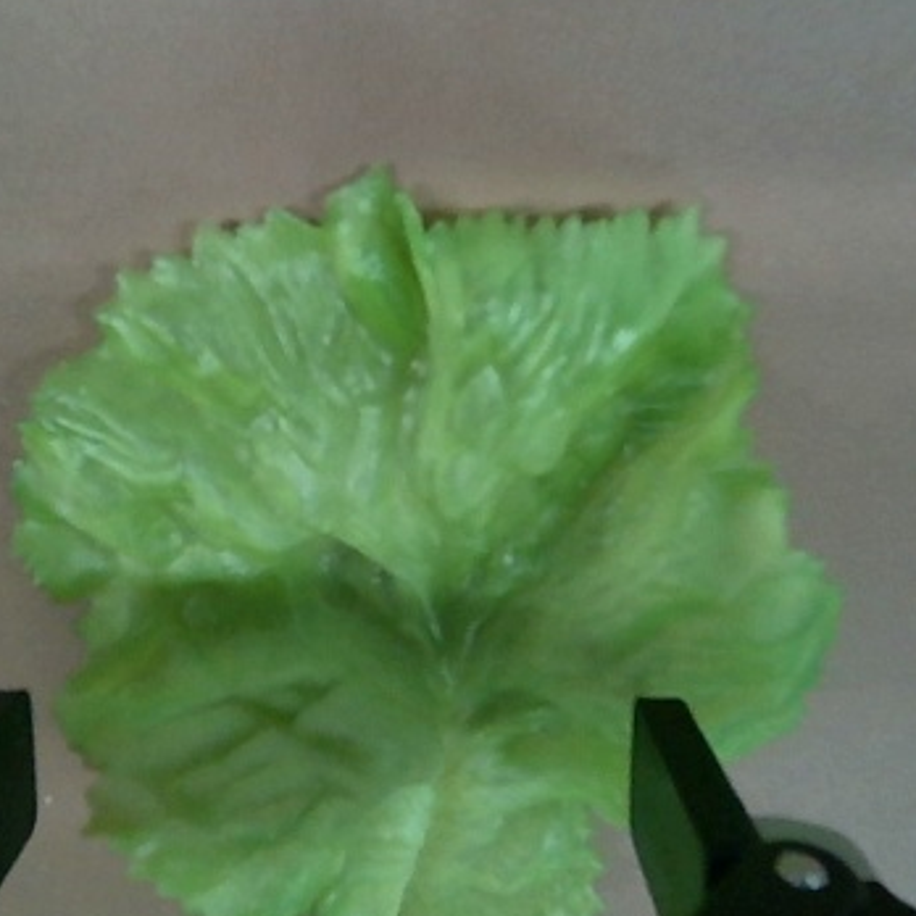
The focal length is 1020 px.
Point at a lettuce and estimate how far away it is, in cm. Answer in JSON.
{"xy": [393, 490], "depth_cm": 14.7}
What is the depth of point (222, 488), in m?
0.15
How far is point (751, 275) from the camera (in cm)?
14.3
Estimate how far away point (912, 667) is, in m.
0.17
